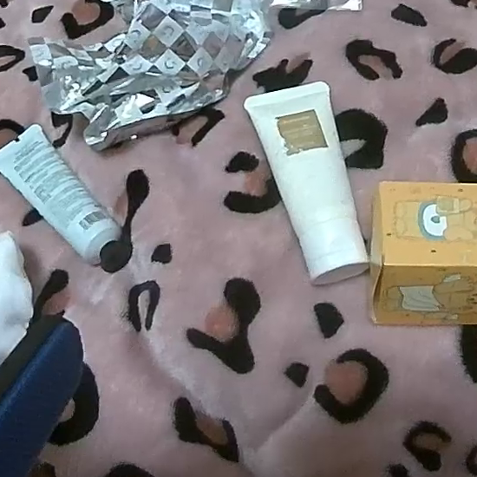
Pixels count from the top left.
Could you tell me whether the cream tube near (x=296, y=127) would fit into a gap 7 centimetres wide? Return a boolean.
true
Which of these is closer to the viewer: the box near (x=454, y=251) or the cream tube near (x=296, y=127)?
the box
